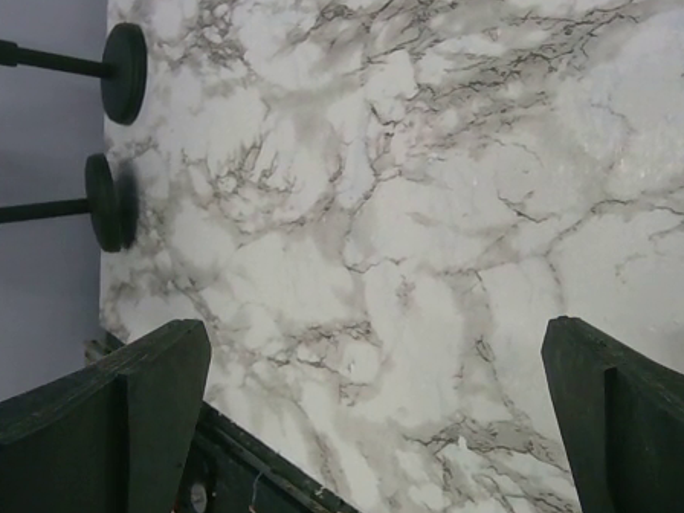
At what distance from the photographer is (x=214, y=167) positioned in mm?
520

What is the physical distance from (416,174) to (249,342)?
0.720 ft

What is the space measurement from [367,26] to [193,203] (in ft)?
0.872

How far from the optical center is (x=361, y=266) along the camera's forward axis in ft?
1.186

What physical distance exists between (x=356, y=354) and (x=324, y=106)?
16.0 centimetres

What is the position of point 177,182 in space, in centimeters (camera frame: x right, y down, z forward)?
(-15.3, -7.0, 58.1)

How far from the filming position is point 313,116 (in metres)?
0.400

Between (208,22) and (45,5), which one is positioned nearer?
(208,22)

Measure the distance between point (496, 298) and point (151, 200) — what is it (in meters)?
0.453

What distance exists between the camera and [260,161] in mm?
457

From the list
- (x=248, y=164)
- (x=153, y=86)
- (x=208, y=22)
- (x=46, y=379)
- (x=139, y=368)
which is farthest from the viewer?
(x=46, y=379)

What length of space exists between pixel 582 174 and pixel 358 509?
0.246 metres

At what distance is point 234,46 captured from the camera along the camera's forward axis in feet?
1.602

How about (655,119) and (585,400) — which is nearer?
(585,400)

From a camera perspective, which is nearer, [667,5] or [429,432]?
[667,5]

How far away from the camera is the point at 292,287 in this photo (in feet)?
1.392

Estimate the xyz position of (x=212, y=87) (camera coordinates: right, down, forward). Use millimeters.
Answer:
(-109, -143, 520)

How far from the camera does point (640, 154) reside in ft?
0.726

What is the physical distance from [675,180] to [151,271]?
1.760ft

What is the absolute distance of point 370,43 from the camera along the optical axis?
351mm

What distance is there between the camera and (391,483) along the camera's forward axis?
1.125 ft

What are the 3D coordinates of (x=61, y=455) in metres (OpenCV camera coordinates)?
(-0.040, 0.028, 0.089)

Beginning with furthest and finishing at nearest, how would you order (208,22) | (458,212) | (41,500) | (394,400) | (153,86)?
(153,86) → (208,22) → (394,400) → (458,212) → (41,500)
